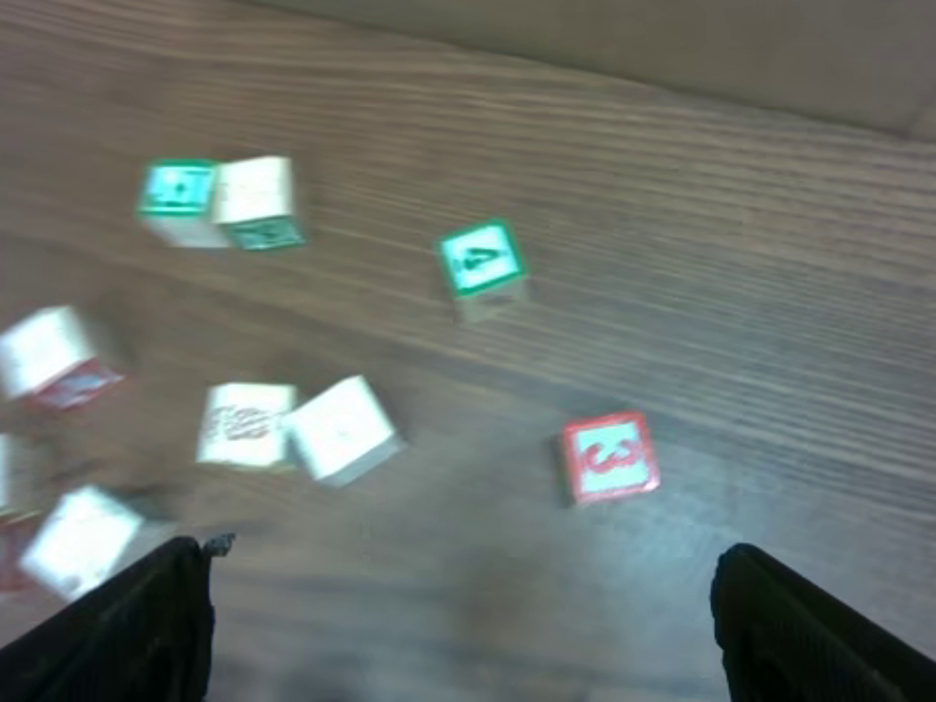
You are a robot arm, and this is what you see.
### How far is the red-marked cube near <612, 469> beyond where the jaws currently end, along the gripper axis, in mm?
123

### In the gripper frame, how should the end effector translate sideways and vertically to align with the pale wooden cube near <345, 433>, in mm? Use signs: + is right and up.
-52, -66

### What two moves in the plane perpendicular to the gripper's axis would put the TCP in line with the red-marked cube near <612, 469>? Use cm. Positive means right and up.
4.7, -7.0

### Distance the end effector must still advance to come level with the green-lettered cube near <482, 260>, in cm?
18.4

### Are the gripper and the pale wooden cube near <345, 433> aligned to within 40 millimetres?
No

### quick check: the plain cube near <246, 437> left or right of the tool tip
left

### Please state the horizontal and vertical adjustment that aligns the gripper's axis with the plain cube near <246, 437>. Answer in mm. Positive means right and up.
-91, -70

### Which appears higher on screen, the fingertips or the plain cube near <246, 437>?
The plain cube near <246, 437>

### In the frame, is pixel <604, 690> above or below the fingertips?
Below

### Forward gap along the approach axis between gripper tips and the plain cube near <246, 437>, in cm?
14.2

